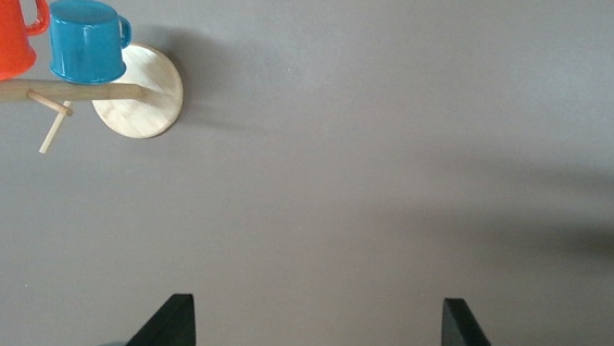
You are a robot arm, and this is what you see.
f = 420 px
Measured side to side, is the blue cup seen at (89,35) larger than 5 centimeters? Yes
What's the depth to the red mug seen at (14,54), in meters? ~0.334 meters
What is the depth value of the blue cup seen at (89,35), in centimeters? ~43.3 centimeters
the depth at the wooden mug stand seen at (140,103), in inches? ~23.1 inches
